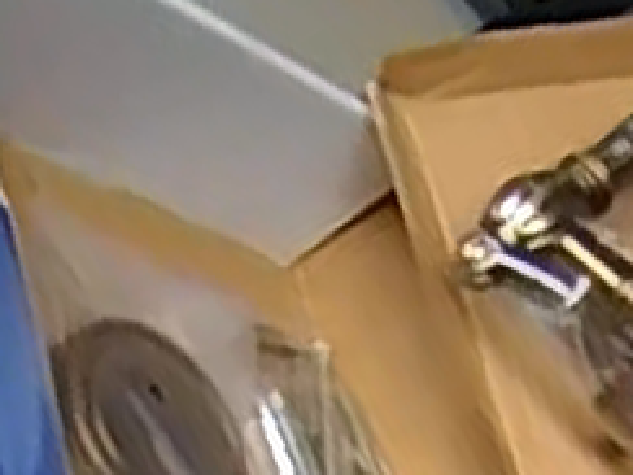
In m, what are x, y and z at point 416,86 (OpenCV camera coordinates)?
(0.026, -0.039, 0.515)

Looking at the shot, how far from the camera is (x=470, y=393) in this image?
0.481 metres

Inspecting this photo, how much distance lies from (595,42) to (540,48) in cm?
1.5

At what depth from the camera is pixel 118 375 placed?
1.420 feet

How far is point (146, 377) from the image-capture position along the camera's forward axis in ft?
1.437

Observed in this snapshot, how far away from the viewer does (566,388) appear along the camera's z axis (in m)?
0.478

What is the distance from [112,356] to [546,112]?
0.153 m

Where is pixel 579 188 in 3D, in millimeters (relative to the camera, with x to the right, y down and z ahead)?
(64, -12, 484)

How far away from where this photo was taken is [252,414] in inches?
18.88

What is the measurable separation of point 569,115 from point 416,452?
0.103 metres

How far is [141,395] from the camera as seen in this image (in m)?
0.434

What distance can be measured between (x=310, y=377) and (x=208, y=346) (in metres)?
0.033

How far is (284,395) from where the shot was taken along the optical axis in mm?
492

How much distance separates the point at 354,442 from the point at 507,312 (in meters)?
0.053

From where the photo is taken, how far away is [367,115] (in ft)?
1.640

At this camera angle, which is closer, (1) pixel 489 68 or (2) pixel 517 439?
(2) pixel 517 439

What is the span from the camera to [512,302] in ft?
1.570

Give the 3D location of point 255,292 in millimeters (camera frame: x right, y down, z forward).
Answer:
(-15, 14, 515)

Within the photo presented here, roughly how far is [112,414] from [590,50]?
0.177 metres
